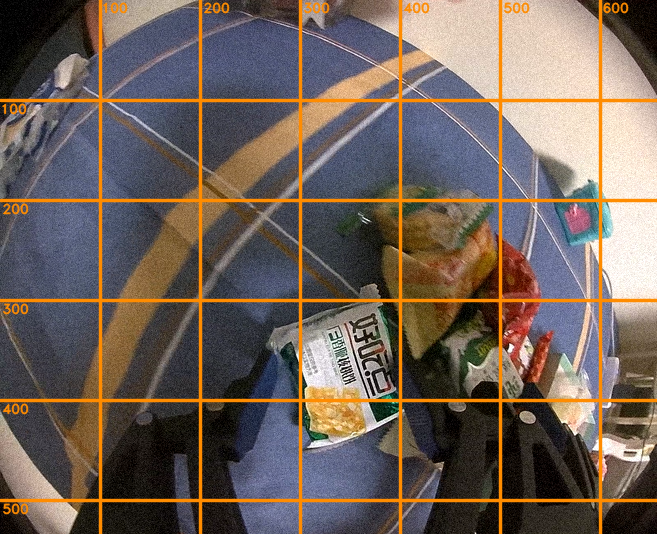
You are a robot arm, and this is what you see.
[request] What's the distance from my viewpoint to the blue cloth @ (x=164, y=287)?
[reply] around 12 centimeters
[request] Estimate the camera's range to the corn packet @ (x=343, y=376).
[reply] around 11 centimeters
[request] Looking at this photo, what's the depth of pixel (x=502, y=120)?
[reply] around 25 centimeters
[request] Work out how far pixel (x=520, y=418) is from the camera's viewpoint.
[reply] around 6 centimeters
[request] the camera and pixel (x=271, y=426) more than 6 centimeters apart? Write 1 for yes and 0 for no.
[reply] 1
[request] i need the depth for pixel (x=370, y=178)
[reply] around 16 centimeters
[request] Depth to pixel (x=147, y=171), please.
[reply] around 12 centimeters
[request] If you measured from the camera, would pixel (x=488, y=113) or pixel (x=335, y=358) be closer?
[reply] pixel (x=335, y=358)
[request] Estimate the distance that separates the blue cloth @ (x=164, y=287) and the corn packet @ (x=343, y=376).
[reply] around 11 centimeters
